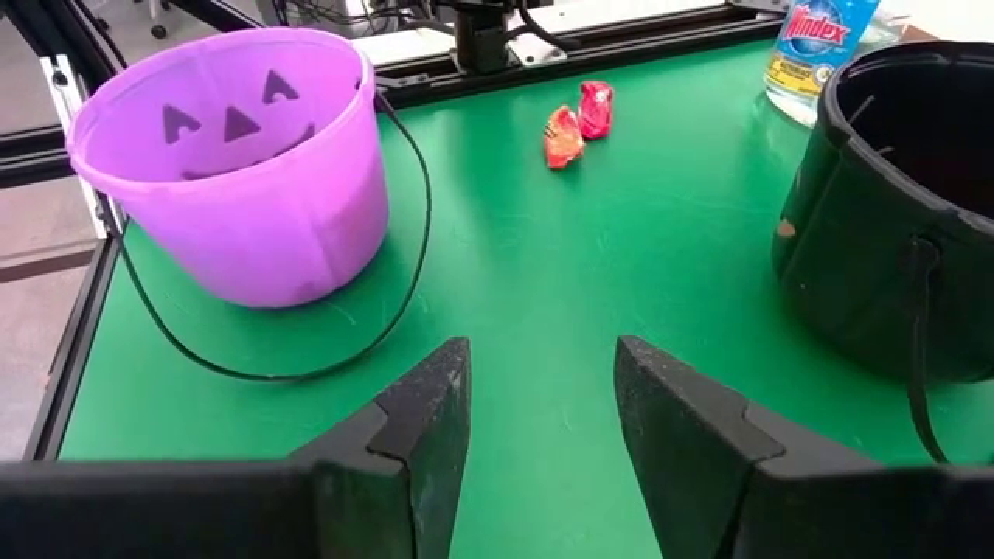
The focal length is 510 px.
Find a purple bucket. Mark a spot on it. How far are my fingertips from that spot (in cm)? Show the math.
Where the fingertips would meet: pixel (545, 362), depth ~ 10.9 cm
Purple bucket: pixel (225, 137), depth ~ 38.6 cm
Ahead = object depth - fingertip depth = 38.6 - 10.9 = 27.7 cm
Right of the fingertips ~ -21.9 cm
Down from the fingertips ~ -12.5 cm
Total distance = sqrt(ahead**2 + right**2 + down**2) = sqrt(27.7**2 + (-21.9)**2 + (-12.5)**2) = 37.5 cm
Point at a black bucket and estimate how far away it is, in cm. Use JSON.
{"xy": [886, 230], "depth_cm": 23.3}
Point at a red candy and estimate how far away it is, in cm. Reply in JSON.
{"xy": [595, 111], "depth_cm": 47.8}
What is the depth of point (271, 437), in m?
0.301
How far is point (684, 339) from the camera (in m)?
0.331
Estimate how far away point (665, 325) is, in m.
0.339
